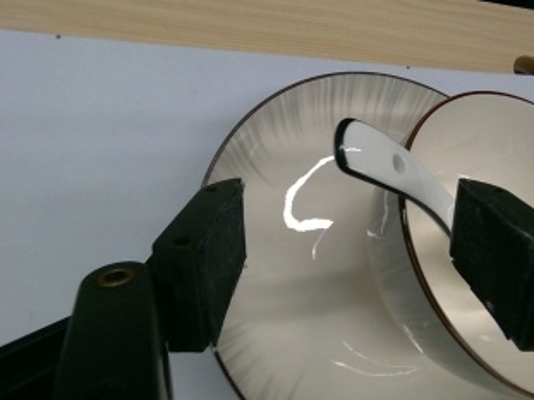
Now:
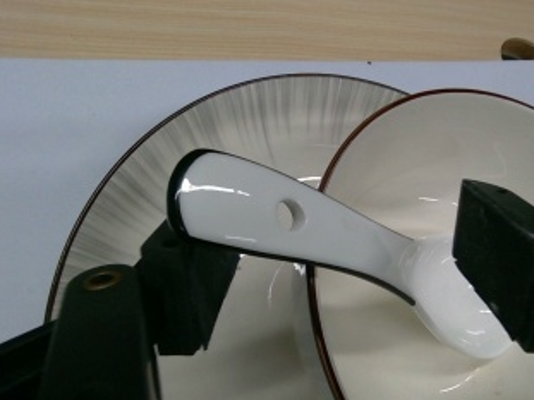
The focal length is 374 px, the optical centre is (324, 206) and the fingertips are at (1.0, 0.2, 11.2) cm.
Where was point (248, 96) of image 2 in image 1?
[324, 88]
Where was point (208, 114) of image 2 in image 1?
[295, 99]
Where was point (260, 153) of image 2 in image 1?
[326, 135]
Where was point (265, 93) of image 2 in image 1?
[336, 86]
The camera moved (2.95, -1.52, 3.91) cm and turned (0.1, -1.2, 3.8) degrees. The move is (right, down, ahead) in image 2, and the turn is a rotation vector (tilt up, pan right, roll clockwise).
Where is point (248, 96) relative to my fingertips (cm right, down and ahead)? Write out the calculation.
In image 1: (324, 88)
Lens distortion: small
Corrected for the turn = (324, 88) rotated by (-0.1, 1.2, -3.8) degrees = (324, 89)
Shift in x = 324 - 248 = 76 px
Pixels from centre = 324 - 324 = 0 px
Depth = (focal length * move right - pixels from centre * move ahead) / shift = (374 * 2.95 - 0 * 3.91) / 76 = (1103.3 - 0) / 76 = 1103.3 / 76 = 14.5 cm
Right of the camera = (x - centre x) * depth / focal length = (248 - 324) * 14.5 / 374 = -2.9 cm
Down from the camera = (y - centre y) * depth / focal length = (96 - 206) * 14.5 / 374 = -4.3 cm
From the fingertips = (right, down, depth) - fingertips = (-2.9, -4.3, 14.5) - (1.0, 0.2, 11.2) = (-3.9, -4.5, 3.3) cm
Would the fingertips close on that exact spot? no
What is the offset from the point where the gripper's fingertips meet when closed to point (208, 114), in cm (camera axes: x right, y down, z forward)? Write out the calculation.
In image 1: (295, 99)
Lens distortion: small
Corrected for the turn = (295, 99) rotated by (-0.1, 1.2, -3.8) degrees = (296, 102)
Shift in x = 296 - 208 = 88 px
Pixels from centre = 296 - 324 = -28 px
Depth = (focal length * move right - pixels from centre * move ahead) / shift = (374 * 2.95 - (-28) * 3.91) / 88 = (1103.3 - (-109.48)) / 88 = 1212.78 / 88 = 13.8 cm
Right of the camera = (x - centre x) * depth / focal length = (208 - 324) * 13.8 / 374 = -4.3 cm
Down from the camera = (y - centre y) * depth / focal length = (114 - 206) * 13.8 / 374 = -3.4 cm
From the fingertips = (right, down, depth) - fingertips = (-4.3, -3.4, 13.8) - (1.0, 0.2, 11.2) = (-5.3, -3.6, 2.6) cm
Would the fingertips close on that exact spot? no
